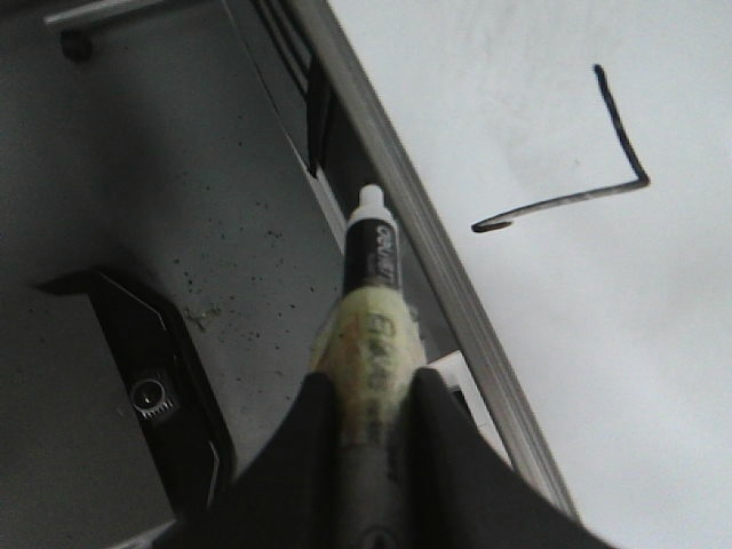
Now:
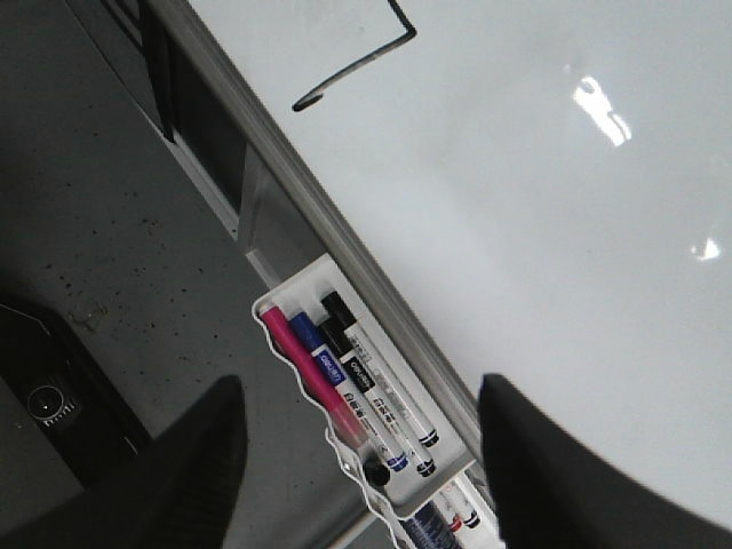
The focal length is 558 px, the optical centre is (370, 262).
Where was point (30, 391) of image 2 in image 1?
[136, 381]
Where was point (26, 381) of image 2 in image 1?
[136, 371]
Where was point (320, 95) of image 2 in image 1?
[509, 222]
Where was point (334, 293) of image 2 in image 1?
[459, 393]
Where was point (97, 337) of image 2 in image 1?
[206, 337]
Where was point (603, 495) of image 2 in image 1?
on the gripper
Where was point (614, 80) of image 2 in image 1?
out of view
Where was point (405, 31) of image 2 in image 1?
[635, 177]
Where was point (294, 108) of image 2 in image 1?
[473, 228]
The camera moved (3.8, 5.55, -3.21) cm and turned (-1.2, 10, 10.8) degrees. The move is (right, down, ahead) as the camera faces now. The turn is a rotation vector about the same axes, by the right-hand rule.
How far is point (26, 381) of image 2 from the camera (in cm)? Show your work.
Match in image 1: (136, 371)
Lens distortion: small
With the camera's turn undone = (136, 371) rotated by (1.2, -10, -10.8) degrees = (40, 424)
Parallax in y = 424 - 381 = 43 px
Pixels from centre = 424 - 262 = 162 px
Depth = (focal length * move down - pixels from centre * move ahead) / parallax = (558 * 5.55 - 162 * (-3.21)) / 43 = (3096.9 - (-520.02)) / 43 = 3616.92 / 43 = 84.1 cm
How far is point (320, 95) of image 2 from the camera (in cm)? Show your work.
Match in image 1: (509, 222)
Lens distortion: small
With the camera's turn undone = (509, 222) rotated by (1.2, -10, -10.8) degrees = (399, 196)
Parallax in y = 196 - 95 = 101 px
Pixels from centre = 196 - 262 = -66 px
Depth = (focal length * move down - pixels from centre * move ahead) / parallax = (558 * 5.55 - (-66) * (-3.21)) / 101 = (3096.9 - 211.86) / 101 = 2885.04 / 101 = 28.6 cm
